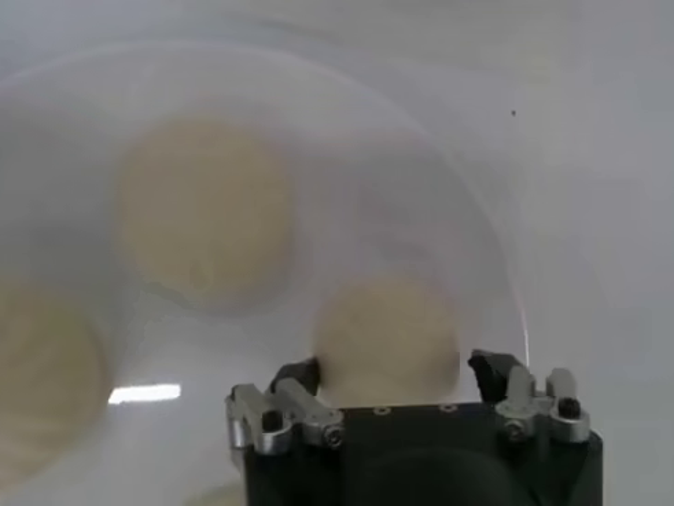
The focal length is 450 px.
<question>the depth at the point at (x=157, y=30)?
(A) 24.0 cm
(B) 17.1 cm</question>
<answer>A</answer>
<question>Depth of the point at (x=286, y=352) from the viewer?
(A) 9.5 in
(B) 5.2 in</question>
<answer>A</answer>
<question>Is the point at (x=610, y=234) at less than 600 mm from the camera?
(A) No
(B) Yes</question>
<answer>B</answer>
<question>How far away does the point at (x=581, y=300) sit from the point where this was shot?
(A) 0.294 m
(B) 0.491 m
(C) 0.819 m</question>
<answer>A</answer>
